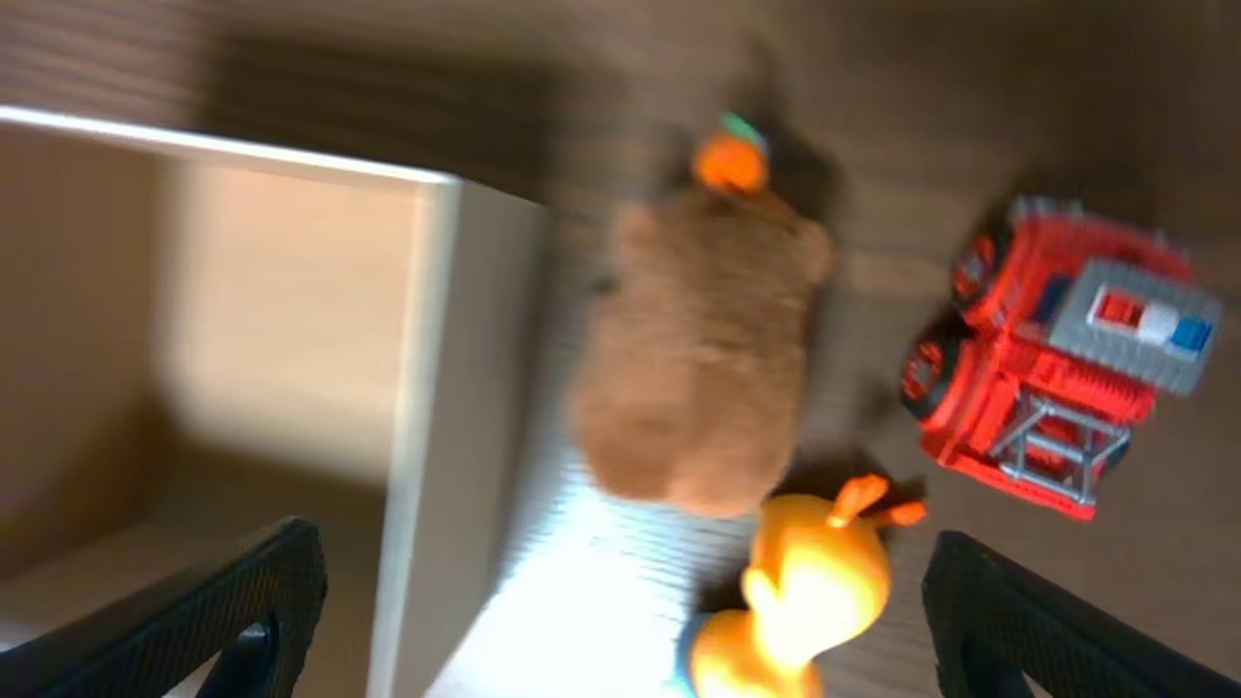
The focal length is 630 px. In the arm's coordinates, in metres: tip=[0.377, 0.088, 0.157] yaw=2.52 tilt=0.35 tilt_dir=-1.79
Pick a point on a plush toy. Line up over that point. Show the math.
Plush toy: at (691, 371)
Spot straight below the gripper: (660, 435)
Offset right in the image ~ 0.009 m
Offset up in the image ~ 0.019 m
Image right, in the arm's axes = (cos(yaw), sin(yaw)) = (cos(2.52), sin(2.52)) = (-0.813, 0.582)
Image up, in the arm's axes = (-sin(yaw), cos(yaw)) = (-0.582, -0.813)
Move = offset right * image right + offset up * image up = 0.009 * (-0.813, 0.582) + 0.019 * (-0.582, -0.813) = (-0.018, -0.010) m
Goal = tip + move = (0.377, 0.088) + (-0.018, -0.010) = (0.359, 0.078) m
Length of the move = sqrt((-0.018)**2 + (-0.010)**2) = 0.021 m
Lined up already (within 0.02 m)? 0.021 >= 0.02, so no
